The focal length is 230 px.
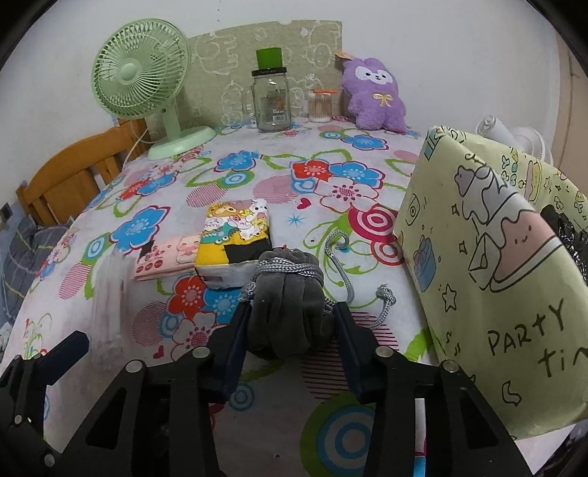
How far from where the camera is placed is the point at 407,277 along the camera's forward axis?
0.149 meters

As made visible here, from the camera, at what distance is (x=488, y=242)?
0.063 metres

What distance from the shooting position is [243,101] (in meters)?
0.513

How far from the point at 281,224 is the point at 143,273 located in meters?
0.129

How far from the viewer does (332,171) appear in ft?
0.914

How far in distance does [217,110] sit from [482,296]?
64.8 cm

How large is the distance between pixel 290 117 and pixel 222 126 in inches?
8.90

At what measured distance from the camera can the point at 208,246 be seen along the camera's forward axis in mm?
146

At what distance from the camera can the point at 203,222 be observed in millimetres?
216

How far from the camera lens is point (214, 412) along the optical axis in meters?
0.091

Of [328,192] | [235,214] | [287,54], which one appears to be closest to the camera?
[235,214]

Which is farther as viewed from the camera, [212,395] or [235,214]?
[235,214]

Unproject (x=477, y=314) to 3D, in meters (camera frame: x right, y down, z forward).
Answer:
(0.075, 0.030, 0.068)

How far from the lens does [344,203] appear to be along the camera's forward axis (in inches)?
8.77

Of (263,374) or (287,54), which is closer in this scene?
(263,374)

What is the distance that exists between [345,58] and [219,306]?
586 mm

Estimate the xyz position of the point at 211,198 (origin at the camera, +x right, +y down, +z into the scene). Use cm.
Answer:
(-9.5, -4.7, 25.1)
